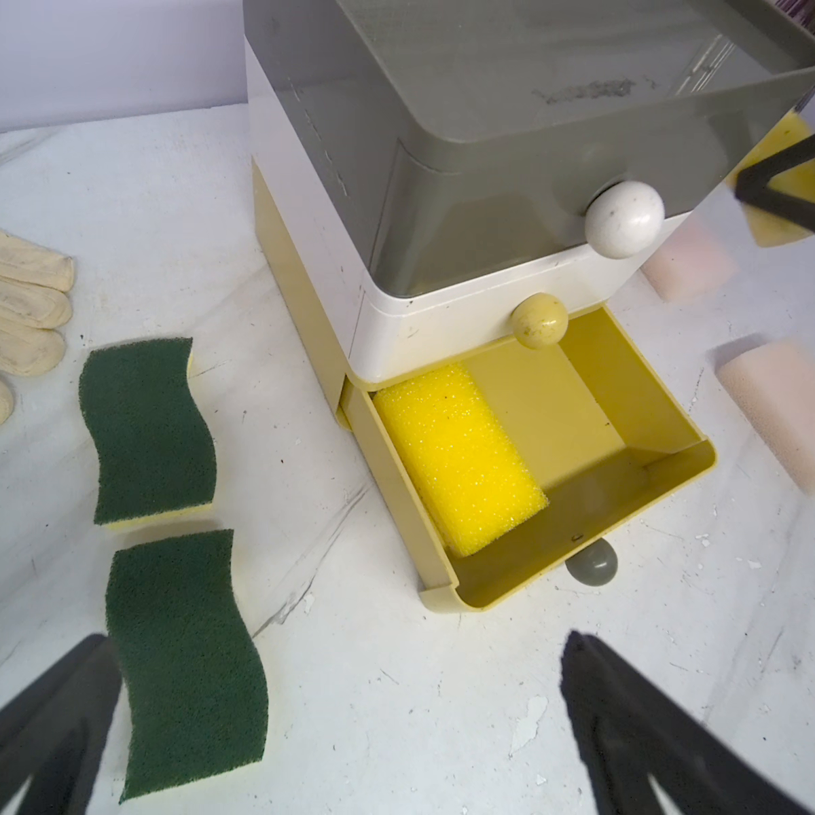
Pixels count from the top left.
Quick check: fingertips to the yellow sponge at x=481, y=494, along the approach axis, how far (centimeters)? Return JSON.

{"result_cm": 17.7}

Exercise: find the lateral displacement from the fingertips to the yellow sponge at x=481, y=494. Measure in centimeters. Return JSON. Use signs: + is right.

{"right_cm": 8.8}

